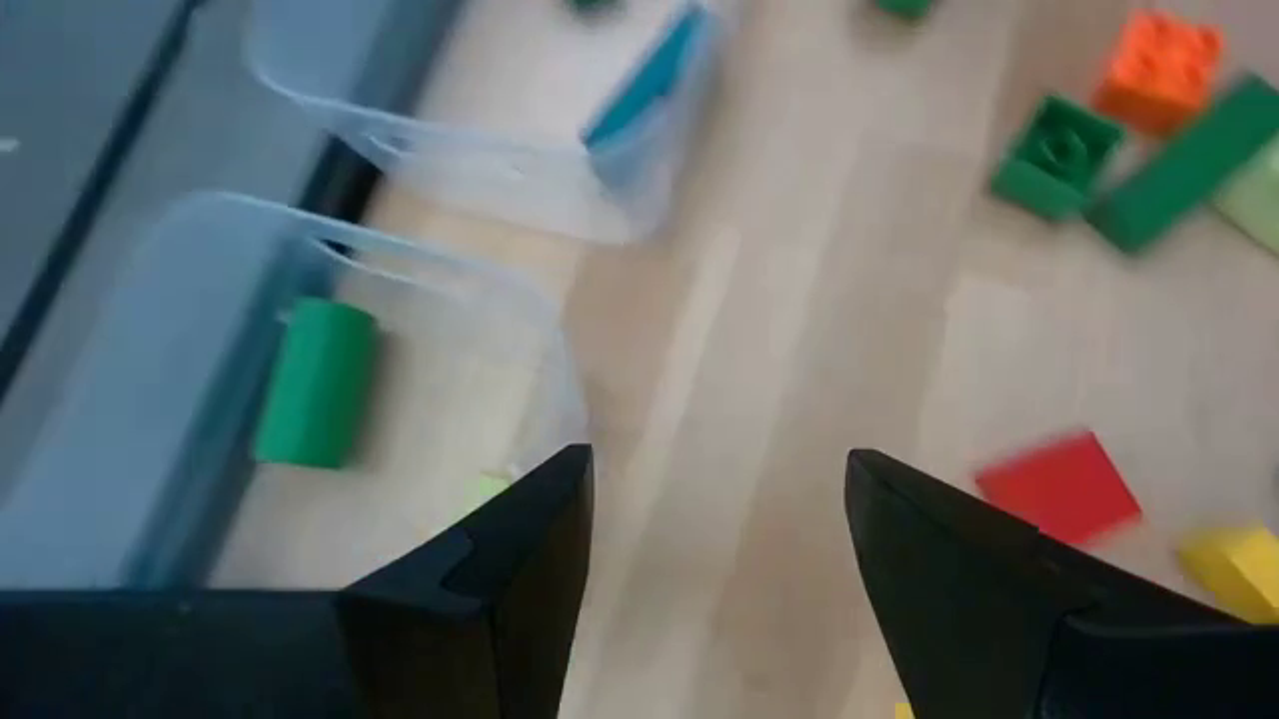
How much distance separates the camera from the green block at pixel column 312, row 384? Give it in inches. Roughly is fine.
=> 9
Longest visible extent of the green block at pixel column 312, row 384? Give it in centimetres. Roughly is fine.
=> 6
